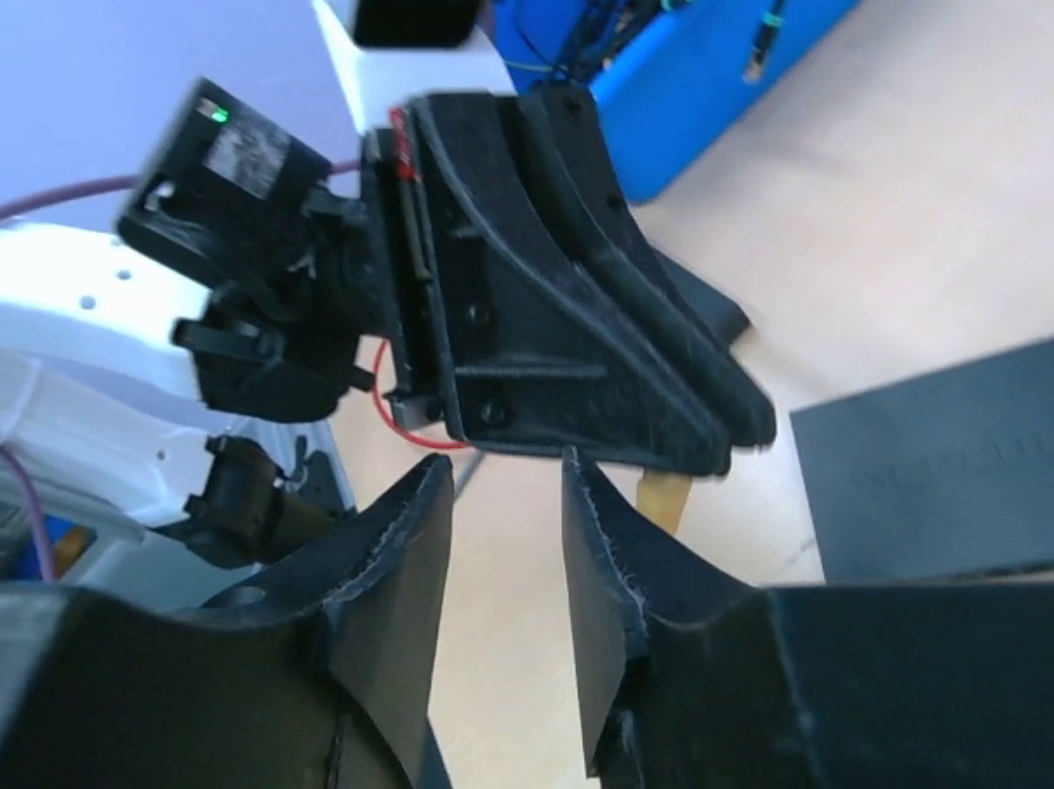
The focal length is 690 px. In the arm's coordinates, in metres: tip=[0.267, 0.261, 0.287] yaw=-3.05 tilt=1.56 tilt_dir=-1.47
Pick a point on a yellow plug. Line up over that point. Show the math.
Yellow plug: pixel (665, 497)
Going straight down, the gripper lands at: (834, 707)
Error right in the image ≈ 0.016 m (measured in the arm's xy plane; from this camera angle, the point appears left of the landing spot)
Error up in the image ≈ 0.010 m
Image right, in the arm's axes = (cos(yaw), sin(yaw)) = (cos(-3.05), sin(-3.05)) = (-0.996, -0.091)
Image up, in the arm's axes = (-sin(yaw), cos(yaw)) = (0.091, -0.996)
Move = error right × image right + error up × image up = 0.016 × (-0.996, -0.091) + 0.010 × (0.091, -0.996) = (-0.015, -0.011) m
Goal = tip + move = (0.267, 0.261) + (-0.015, -0.011) = (0.252, 0.250) m
Distance to move = √((-0.015)² + (-0.011)²) = 0.019 m
Already lined up (within 0.02 m)? 0.019 < 0.02, so yes
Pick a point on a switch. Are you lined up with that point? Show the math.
Switch: pixel (947, 478)
Going straight down, the gripper lands at: (834, 707)
Error right in the image ≈ 0.081 m
Error up in the image ≈ 0.080 m
Image right, in the arm's axes = (cos(yaw), sin(yaw)) = (cos(-3.05), sin(-3.05)) = (-0.996, -0.091)
Image up, in the arm's axes = (-sin(yaw), cos(yaw)) = (0.091, -0.996)
Move = error right × image right + error up × image up = 0.081 × (-0.996, -0.091) + 0.080 × (0.091, -0.996) = (-0.073, -0.087) m
Goal = tip + move = (0.267, 0.261) + (-0.073, -0.087) = (0.194, 0.174) m
Distance to move = √((-0.073)² + (-0.087)²) = 0.114 m
Lined up (within 0.02 m)? 0.114 ≥ 0.02, so no
